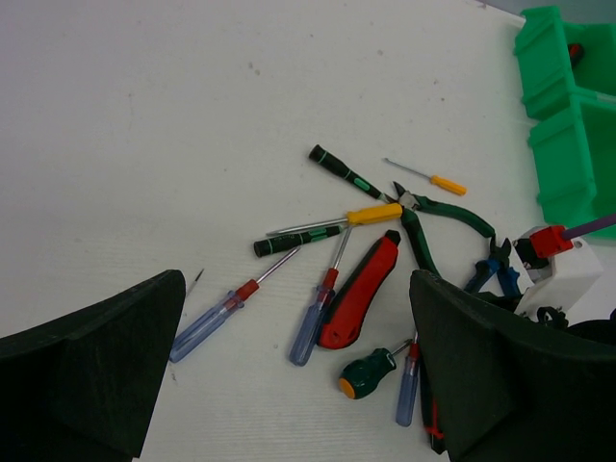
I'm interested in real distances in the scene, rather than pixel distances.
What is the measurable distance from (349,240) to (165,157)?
0.698 feet

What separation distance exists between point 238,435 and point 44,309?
0.201 meters

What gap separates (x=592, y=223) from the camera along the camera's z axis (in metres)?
0.269

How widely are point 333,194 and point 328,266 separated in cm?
8.2

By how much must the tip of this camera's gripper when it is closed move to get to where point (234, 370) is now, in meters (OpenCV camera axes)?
(-0.065, 0.109, 0.201)

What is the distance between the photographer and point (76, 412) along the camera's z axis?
0.082m

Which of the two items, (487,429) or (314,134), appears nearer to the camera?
(487,429)

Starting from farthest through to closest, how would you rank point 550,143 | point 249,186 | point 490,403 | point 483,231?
1. point 550,143
2. point 483,231
3. point 249,186
4. point 490,403

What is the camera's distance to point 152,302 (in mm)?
120

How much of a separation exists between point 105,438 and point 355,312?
30.5cm

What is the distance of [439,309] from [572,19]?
29.74 inches

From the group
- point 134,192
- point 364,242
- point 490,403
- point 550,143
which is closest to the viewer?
point 490,403

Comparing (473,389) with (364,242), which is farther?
(364,242)

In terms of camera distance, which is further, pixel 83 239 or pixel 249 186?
pixel 249 186

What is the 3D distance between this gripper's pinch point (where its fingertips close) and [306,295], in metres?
0.244

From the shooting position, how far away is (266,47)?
0.448 metres

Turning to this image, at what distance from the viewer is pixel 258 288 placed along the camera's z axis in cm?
36.5

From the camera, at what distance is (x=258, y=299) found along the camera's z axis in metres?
0.373

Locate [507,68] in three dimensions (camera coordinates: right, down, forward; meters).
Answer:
(0.306, -0.260, 0.577)

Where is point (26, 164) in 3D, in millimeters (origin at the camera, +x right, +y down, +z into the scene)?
(-259, -66, 339)

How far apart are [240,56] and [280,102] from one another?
0.071 m

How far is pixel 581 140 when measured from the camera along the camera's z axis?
47.1 cm

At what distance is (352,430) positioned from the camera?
1.217ft

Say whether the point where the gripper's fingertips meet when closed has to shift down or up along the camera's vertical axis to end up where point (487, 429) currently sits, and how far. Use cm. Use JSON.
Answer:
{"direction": "down", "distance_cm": 2.8}

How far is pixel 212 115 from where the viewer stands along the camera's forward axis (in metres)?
0.406

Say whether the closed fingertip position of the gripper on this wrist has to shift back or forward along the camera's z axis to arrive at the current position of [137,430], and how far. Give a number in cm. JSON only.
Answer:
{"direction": "back", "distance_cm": 4.0}

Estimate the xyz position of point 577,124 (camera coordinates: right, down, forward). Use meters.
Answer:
(0.343, -0.143, 0.478)
